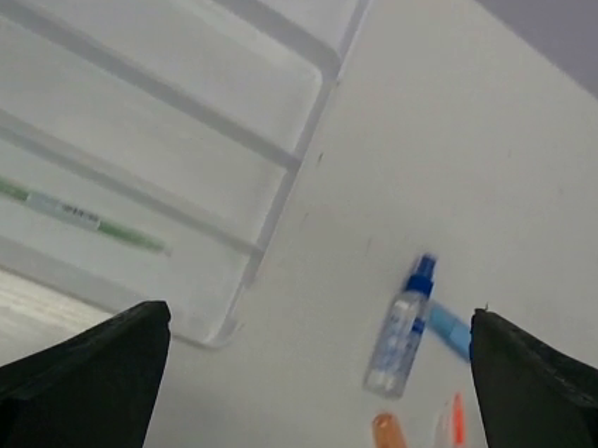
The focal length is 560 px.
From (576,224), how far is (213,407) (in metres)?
0.443

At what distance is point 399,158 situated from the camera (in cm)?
52.1

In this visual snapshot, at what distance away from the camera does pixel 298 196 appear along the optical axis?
1.548 feet

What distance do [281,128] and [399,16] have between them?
7.46 inches

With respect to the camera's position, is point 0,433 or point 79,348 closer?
point 0,433

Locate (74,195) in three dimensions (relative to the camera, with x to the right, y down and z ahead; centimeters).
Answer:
(-15.6, -2.0, 39.8)

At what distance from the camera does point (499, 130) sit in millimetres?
581

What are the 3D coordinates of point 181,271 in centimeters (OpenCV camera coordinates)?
(-8.7, 3.6, 41.8)

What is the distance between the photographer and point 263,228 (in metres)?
0.449

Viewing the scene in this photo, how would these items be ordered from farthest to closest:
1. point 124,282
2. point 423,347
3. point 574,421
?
point 423,347
point 124,282
point 574,421

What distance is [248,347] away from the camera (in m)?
0.429

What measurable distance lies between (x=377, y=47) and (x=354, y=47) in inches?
1.00

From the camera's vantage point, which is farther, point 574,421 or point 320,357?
point 320,357

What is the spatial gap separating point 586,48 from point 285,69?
355 millimetres

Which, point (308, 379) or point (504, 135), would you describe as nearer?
point (308, 379)

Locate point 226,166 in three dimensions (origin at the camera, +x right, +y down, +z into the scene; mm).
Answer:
(-57, -45, 447)

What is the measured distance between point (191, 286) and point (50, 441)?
1.082 ft

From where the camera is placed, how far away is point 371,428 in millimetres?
456

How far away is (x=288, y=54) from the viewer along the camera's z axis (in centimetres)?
48.8

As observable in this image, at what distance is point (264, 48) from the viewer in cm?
48.0

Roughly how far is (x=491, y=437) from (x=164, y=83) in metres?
0.372

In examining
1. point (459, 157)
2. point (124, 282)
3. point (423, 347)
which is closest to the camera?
point (124, 282)

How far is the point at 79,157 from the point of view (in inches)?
15.90
